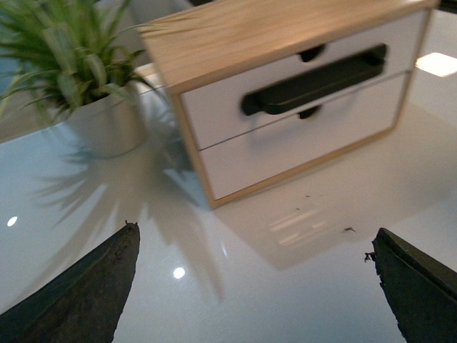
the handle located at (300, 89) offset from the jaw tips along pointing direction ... 9.9 inches
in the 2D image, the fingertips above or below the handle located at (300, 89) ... below
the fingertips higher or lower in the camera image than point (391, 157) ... lower
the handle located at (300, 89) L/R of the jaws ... right
